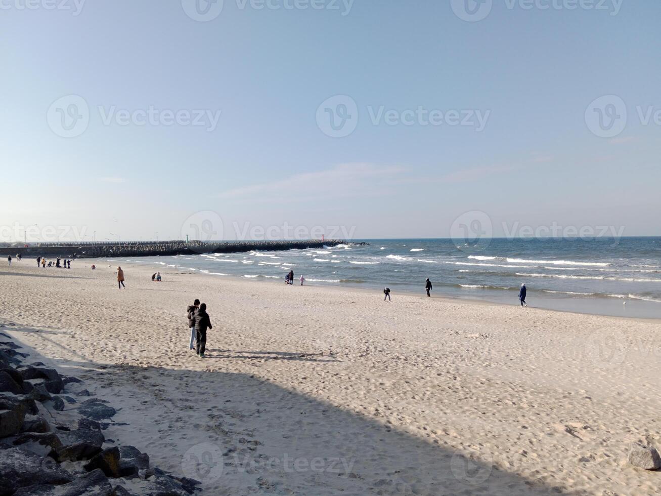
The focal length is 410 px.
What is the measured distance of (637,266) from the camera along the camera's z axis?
45219mm

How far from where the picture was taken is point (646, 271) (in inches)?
1613

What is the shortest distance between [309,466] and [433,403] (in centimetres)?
317

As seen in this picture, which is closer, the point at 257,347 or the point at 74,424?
the point at 74,424

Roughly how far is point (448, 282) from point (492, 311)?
1490cm

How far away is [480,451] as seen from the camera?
583 cm

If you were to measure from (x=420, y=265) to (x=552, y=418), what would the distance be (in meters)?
47.0

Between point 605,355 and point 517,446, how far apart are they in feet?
25.3

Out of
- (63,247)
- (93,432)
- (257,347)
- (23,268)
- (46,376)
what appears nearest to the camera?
(93,432)

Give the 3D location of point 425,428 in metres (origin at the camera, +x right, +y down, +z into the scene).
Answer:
(1.50, 2.86, 6.48)

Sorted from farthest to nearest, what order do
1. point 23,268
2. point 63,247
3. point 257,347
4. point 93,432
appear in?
point 63,247 → point 23,268 → point 257,347 → point 93,432

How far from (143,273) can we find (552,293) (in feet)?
117

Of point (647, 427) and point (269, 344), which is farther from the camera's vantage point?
point (269, 344)

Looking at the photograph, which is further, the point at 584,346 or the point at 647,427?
the point at 584,346

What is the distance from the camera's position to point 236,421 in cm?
643

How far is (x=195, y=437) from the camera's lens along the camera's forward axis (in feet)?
19.0

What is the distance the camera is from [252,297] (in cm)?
2309

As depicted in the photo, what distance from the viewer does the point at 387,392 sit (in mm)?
8000

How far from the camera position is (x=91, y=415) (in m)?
5.97

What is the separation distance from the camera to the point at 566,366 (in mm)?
10531

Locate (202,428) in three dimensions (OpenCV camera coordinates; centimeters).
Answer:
(-190, 268, 604)

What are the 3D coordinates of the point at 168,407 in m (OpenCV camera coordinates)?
(-2.70, 2.64, 6.77)

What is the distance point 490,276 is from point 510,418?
34557 mm
